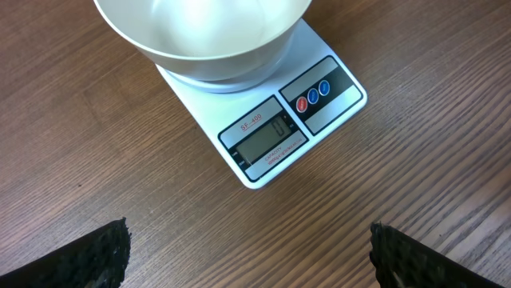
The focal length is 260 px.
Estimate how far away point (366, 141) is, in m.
0.26
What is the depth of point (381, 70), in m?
0.28
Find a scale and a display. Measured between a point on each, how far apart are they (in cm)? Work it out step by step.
Scale: pixel (267, 113), depth ≈ 24.6 cm
Display: pixel (275, 130), depth ≈ 24.4 cm
Gap across the image ≈ 1.9 cm
Depth gap = 24.6 - 24.4 = 0.2 cm
Distance = sqrt(gap across the image^2 + depth gap^2) = sqrt(1.9^2 + 0.2^2) = 1.9 cm
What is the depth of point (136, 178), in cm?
25.2
